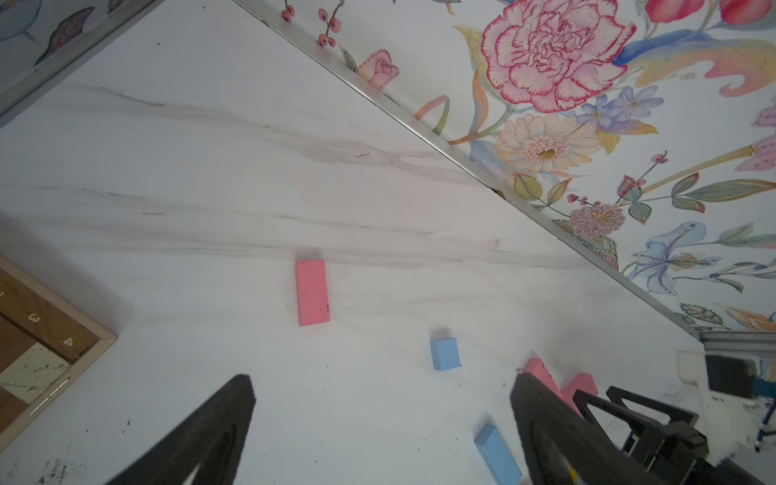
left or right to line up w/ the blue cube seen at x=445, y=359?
right
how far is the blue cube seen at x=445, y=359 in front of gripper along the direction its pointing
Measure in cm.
That'd be 16 cm.
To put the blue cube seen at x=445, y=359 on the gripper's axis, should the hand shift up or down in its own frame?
In the gripper's frame, pointing straight at the blue cube seen at x=445, y=359 requires the gripper to move down.
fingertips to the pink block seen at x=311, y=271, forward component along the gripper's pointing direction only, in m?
About 0.17 m.
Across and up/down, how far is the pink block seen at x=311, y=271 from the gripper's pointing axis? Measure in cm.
It's 7 cm to the left and 7 cm down.
